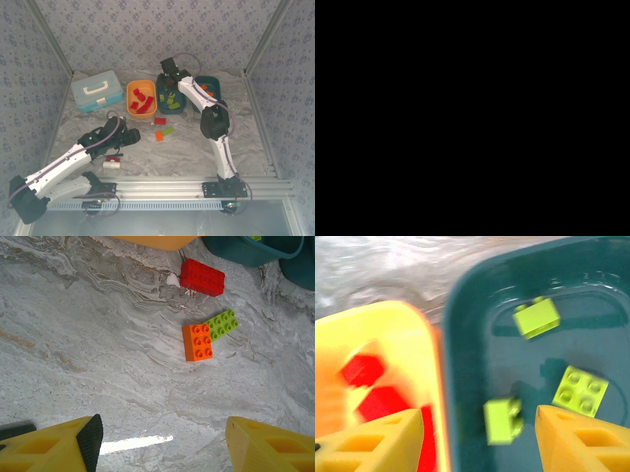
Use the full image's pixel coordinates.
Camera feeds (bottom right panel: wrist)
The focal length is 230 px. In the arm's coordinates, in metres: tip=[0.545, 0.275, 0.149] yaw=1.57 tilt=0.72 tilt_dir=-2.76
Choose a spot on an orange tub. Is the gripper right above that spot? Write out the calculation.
Orange tub: pixel (399, 331)
Going straight down, the gripper lands at: (522, 397)
Offset right in the picture ≈ -0.128 m
Offset up in the picture ≈ 0.072 m
Picture right, in the arm's axes = (cos(yaw), sin(yaw)) = (cos(1.57), sin(1.57)) = (0.001, 1.000)
Picture up, in the arm's axes = (-sin(yaw), cos(yaw)) = (-1.000, 0.001)
Move = offset right × picture right + offset up × picture up = -0.128 × (0.001, 1.000) + 0.072 × (-1.000, 0.001) = (-0.072, -0.128) m
Goal = tip + move = (0.545, 0.275) + (-0.072, -0.128) = (0.473, 0.147) m
Distance to move = √((-0.072)² + (-0.128)²) = 0.147 m
Lined up (within 0.02 m)? 0.147 ≥ 0.02, so no
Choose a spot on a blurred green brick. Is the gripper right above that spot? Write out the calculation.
Blurred green brick: pixel (504, 421)
Going straight down, the gripper lands at: (522, 397)
Offset right in the picture ≈ -0.012 m
Offset up in the picture ≈ -0.016 m
Picture right, in the arm's axes = (cos(yaw), sin(yaw)) = (cos(1.57), sin(1.57)) = (0.001, 1.000)
Picture up, in the arm's axes = (-sin(yaw), cos(yaw)) = (-1.000, 0.001)
Move = offset right × picture right + offset up × picture up = -0.012 × (0.001, 1.000) + (-0.016) × (-1.000, 0.001) = (0.016, -0.012) m
Goal = tip + move = (0.545, 0.275) + (0.016, -0.012) = (0.561, 0.263) m
Distance to move = √(0.016² + (-0.012)²) = 0.02000 m
Lined up (within 0.02 m)? 0.02000 ≥ 0.02, so no
